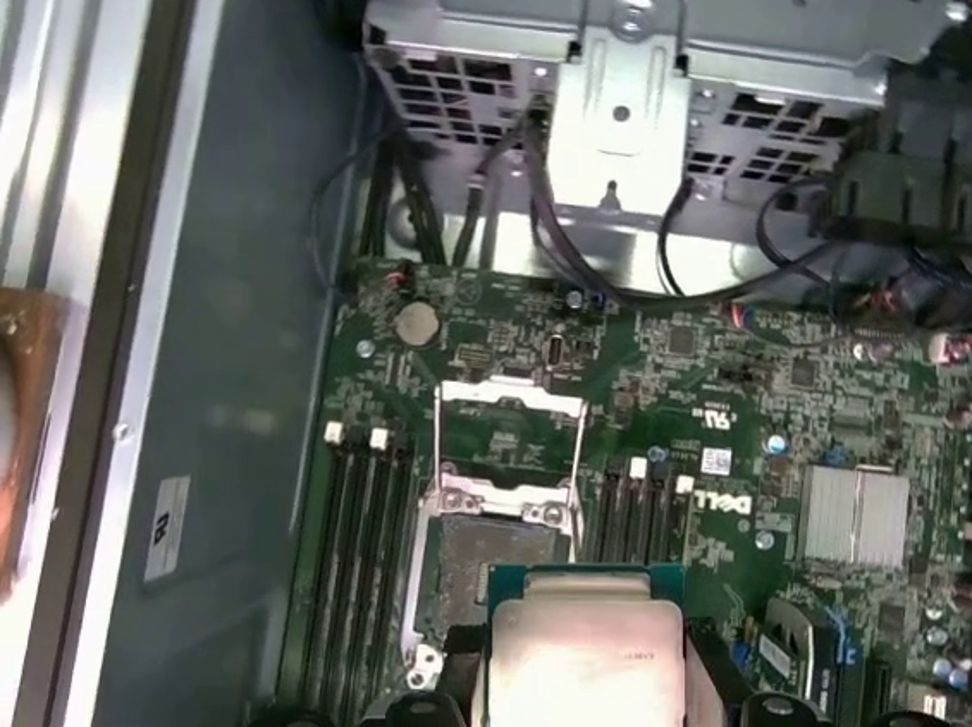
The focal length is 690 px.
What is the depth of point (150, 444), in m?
0.18
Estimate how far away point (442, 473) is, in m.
0.31
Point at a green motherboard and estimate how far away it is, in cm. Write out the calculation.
Position in the image: (510, 420)
Endpoints: (308, 491), (965, 502)
Span in pixels = sqrt((965 - 308)^2 + (502 - 491)^2) = 657 px
True span: about 30.2 cm
Depth = focal length * true span / span in pixels = 690 * 30.2 / 657 = 31.7 cm
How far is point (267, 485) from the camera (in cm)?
27.5
